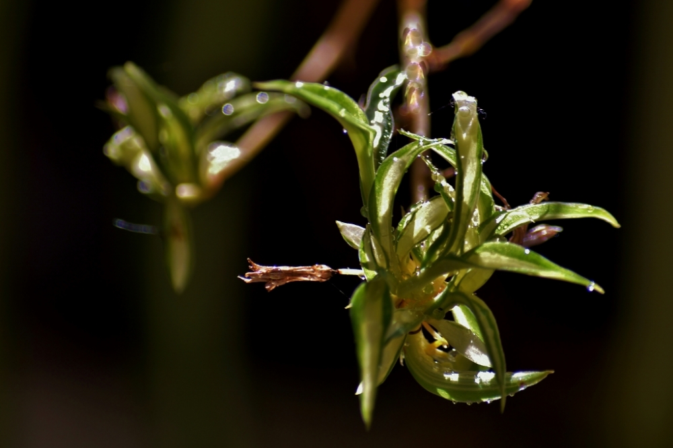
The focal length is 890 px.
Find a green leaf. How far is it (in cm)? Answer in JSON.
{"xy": [497, 262], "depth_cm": 15.9}
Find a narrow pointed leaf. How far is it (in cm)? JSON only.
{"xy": [465, 167], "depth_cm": 16.5}
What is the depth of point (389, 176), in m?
0.17
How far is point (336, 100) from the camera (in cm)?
17.1
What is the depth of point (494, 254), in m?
0.16
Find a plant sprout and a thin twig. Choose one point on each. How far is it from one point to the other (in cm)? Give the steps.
Plant sprout: at (431, 253), depth ~ 17.5 cm
Thin twig: at (292, 274), depth ~ 19.6 cm
Difference across the image ~ 2.9 cm
Depth difference = 19.6 - 17.5 = 2.1 cm
Straight-line distance = sqrt(difference across the image**2 + depth difference**2) = sqrt(2.9**2 + 2.1**2) = 3.6 cm
